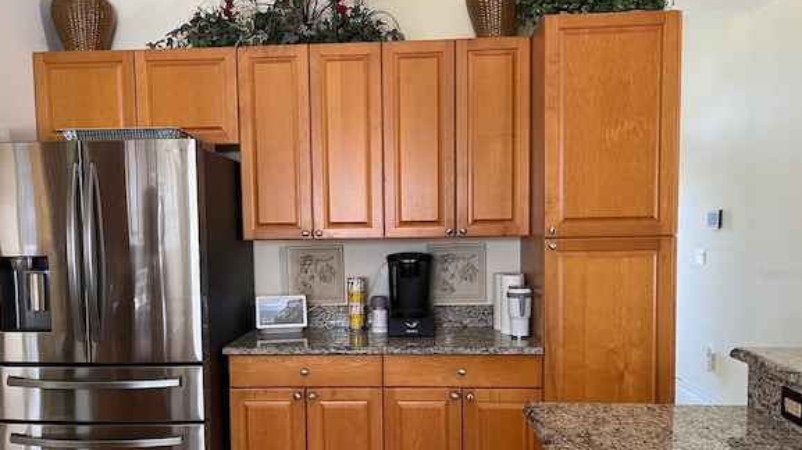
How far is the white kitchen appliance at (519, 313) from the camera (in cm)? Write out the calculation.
Endpoints: (519, 287), (519, 339)
Actual size ≈ 23.3 cm
Size in the image = 339 − 287 = 52 px
Focal length ≈ 590 px
Depth = focal length × actual size ÷ size in the image = 590 × 23.3 ÷ 52 = 264.4 cm
